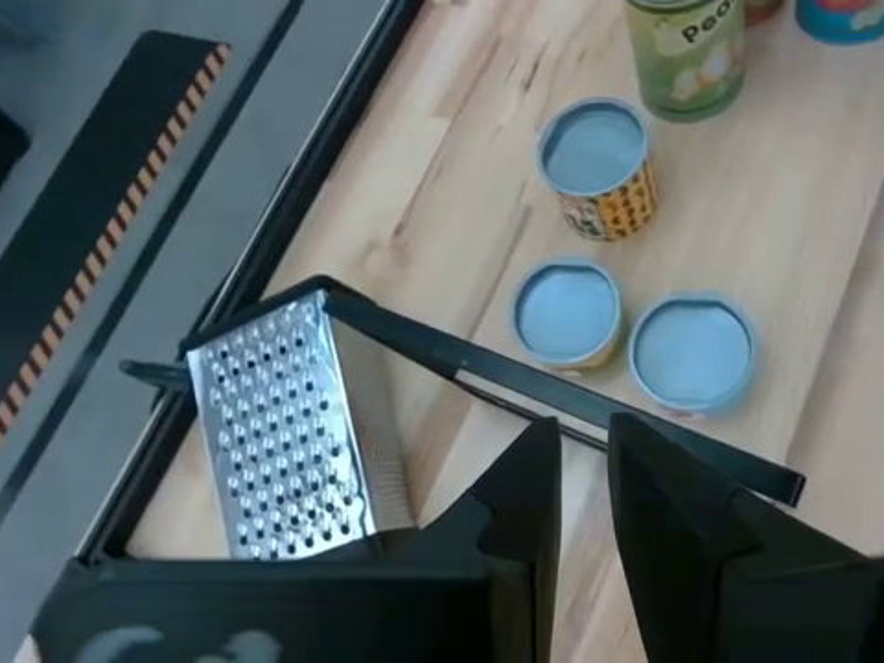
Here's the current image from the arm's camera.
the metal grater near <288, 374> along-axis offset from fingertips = 10.5 in
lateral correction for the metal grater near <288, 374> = left
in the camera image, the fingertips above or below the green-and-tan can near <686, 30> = below
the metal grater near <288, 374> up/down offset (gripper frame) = down 4.0 in
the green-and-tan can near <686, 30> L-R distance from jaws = right 2.9 in
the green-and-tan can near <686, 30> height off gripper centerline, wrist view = up 4.0 in
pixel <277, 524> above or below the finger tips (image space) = below
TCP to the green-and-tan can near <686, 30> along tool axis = 10.1 in
